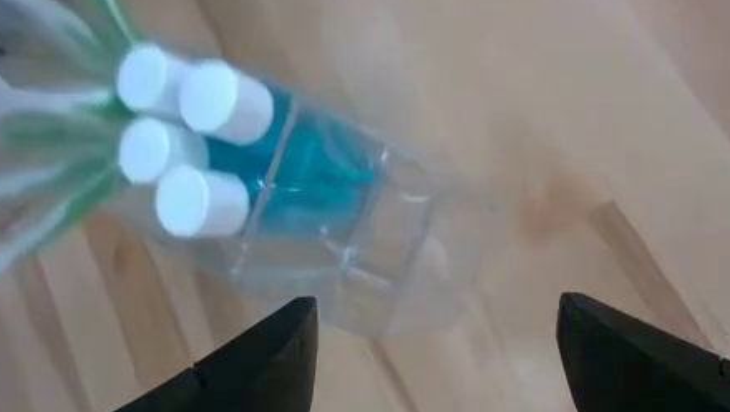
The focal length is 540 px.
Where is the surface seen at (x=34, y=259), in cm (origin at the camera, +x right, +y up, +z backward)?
(-21.2, -3.5, -35.6)

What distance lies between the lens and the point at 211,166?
0.601 ft

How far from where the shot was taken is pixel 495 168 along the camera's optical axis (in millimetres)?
224

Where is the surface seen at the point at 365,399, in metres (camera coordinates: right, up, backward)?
(0.001, -0.088, -0.242)

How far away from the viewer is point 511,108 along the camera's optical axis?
8.81 inches

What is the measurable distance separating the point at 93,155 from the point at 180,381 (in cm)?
13.9

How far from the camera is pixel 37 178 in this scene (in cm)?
17.3

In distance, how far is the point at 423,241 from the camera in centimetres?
23.6

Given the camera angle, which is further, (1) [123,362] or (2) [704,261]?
(1) [123,362]

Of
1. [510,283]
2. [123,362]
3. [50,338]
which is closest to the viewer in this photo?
[510,283]

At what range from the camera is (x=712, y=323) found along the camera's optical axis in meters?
0.183

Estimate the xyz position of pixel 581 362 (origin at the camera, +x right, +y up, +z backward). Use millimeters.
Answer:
(42, -31, -102)

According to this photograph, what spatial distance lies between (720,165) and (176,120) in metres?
0.190

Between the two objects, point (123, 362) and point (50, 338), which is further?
point (50, 338)

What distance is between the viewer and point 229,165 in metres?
0.184

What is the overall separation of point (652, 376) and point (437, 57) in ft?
0.618

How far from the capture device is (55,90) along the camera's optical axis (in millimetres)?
168

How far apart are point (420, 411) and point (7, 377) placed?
0.951 ft

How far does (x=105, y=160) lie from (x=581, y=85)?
0.587 feet

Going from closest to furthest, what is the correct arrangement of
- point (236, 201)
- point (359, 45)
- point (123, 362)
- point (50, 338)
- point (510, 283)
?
point (236, 201) → point (510, 283) → point (359, 45) → point (123, 362) → point (50, 338)

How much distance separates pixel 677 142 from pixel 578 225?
47 mm

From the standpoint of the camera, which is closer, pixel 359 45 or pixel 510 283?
pixel 510 283

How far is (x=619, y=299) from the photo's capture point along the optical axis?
0.198m
